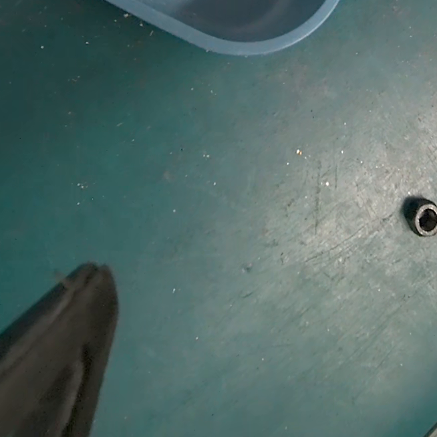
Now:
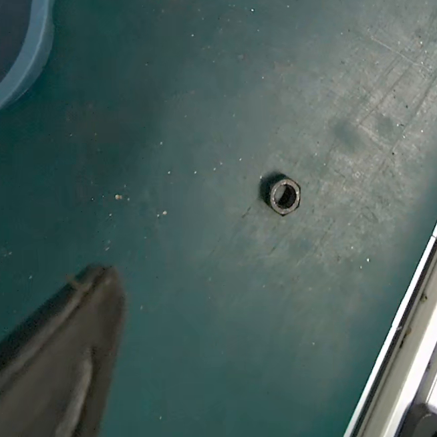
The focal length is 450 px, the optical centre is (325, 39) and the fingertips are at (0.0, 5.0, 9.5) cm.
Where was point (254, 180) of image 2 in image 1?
[402, 193]
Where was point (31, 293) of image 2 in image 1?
[209, 197]
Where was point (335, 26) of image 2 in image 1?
out of view
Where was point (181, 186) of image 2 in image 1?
[347, 168]
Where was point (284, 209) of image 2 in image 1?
[423, 231]
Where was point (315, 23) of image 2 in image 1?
out of view
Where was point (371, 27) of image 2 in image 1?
out of view
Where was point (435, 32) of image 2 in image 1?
out of view
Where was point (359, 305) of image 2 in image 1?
out of view
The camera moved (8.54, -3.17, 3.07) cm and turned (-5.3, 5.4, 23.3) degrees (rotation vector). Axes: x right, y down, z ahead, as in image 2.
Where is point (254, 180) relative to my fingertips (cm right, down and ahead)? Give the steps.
Match in image 1: (402, 193)
Lens distortion: small
Corrected for the turn = (402, 193) rotated by (5.3, -5.4, -23.3) degrees = (403, 114)
Parallax in x = 403 - 254 = 149 px
Pixels from centre = 403 - 325 = 78 px
Depth = (focal length * move right - pixels from centre * move ahead) / parallax = (450 * 8.54 - 78 * 3.07) / 149 = (3843 - 239.46) / 149 = 3603.54 / 149 = 24.2 cm
Right of the camera ~ -3.8 cm
Down from the camera ~ 7.1 cm
Offset = (right, down, depth) - fingertips = (-3.8, 7.1, 24.2) - (0.0, 5.0, 9.5) = (-3.8, 2.1, 14.7) cm
Is that point where the fingertips would close? no
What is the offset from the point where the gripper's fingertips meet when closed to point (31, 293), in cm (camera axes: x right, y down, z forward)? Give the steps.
Match in image 1: (209, 197)
Lens distortion: small
Corrected for the turn = (209, 197) rotated by (5.3, -5.4, -23.3) degrees = (232, 196)
Parallax in x = 232 - 31 = 201 px
Pixels from centre = 232 - 325 = -93 px
Depth = (focal length * move right - pixels from centre * move ahead) / parallax = (450 * 8.54 - (-93) * 3.07) / 201 = (3843 - (-285.51)) / 201 = 4128.51 / 201 = 20.5 cm
Right of the camera ~ -13.5 cm
Down from the camera ~ 10.8 cm
Offset = (right, down, depth) - fingertips = (-13.5, 10.8, 20.5) - (0.0, 5.0, 9.5) = (-13.5, 5.8, 11.0) cm
Is that point where the fingertips would close? no
